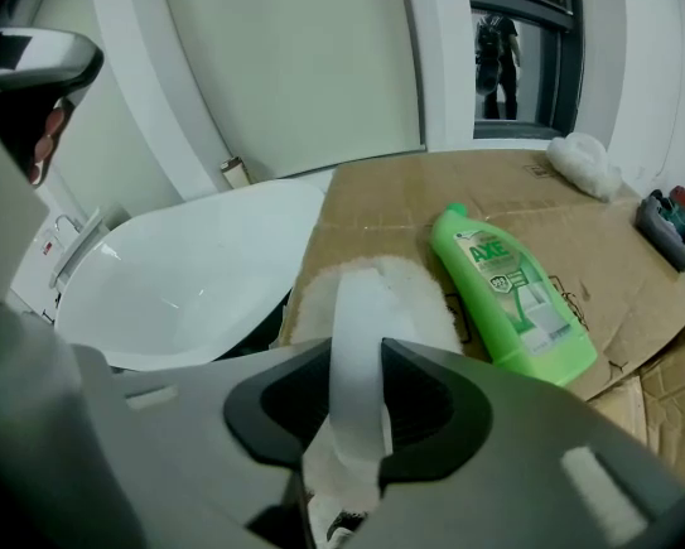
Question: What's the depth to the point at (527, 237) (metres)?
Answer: about 0.174 m

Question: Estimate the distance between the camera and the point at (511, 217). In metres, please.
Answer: about 0.198 m

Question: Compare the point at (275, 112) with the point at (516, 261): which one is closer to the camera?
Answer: the point at (516, 261)

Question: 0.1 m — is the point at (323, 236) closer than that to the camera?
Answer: no

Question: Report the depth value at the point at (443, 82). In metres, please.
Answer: about 0.296 m

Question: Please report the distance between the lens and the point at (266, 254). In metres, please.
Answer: about 0.734 m

